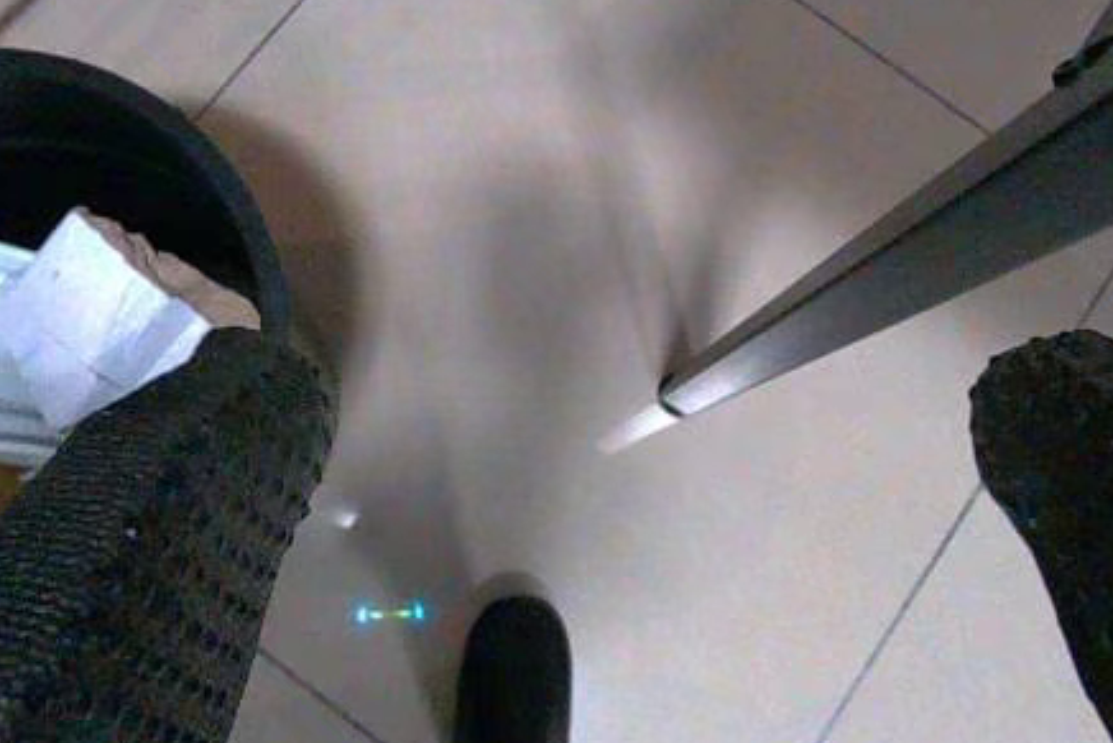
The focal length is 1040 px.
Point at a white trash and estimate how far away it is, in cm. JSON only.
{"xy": [29, 328], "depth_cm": 53.4}
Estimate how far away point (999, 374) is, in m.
0.110
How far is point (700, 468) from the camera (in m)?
0.666
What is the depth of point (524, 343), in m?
0.676
